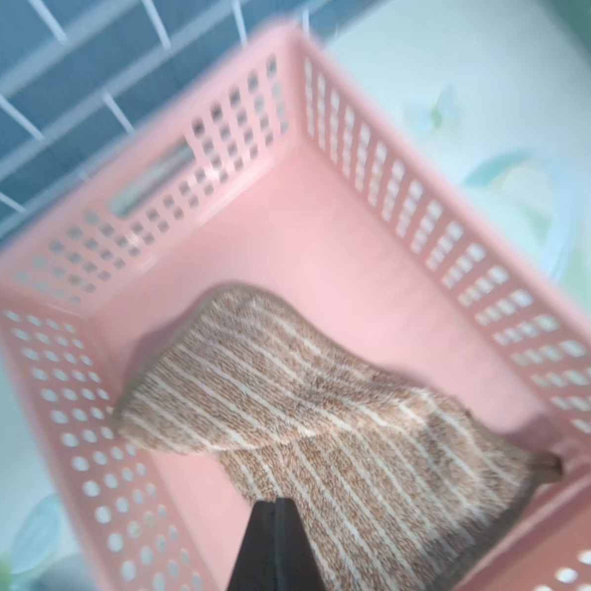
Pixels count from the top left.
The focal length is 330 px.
Input: Forward gap along the gripper's pointing direction between gripper tips and the cloth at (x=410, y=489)? Use a full sentence.
Output: Depth-wise, along the approach, the cloth lies in front of the fingers by 67 mm.
Input: Camera view: the cloth left or right of the gripper? Use a full sentence.
Output: To bring the tool in line with the cloth, nudge it right.
